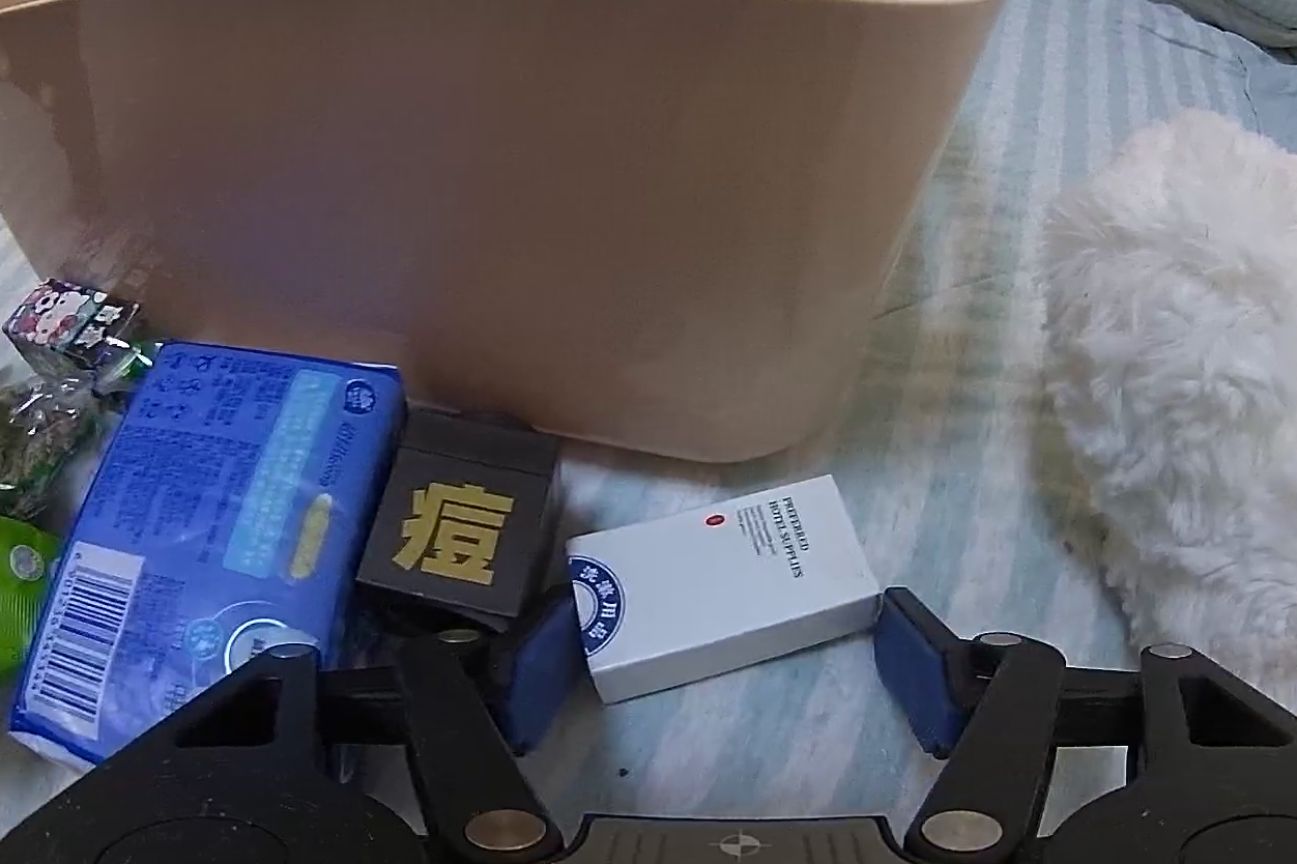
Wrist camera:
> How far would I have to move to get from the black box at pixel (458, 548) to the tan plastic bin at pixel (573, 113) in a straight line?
approx. 80 mm
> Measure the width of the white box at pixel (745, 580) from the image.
approx. 32 mm
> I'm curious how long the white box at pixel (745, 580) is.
approx. 55 mm
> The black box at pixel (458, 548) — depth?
approx. 136 mm
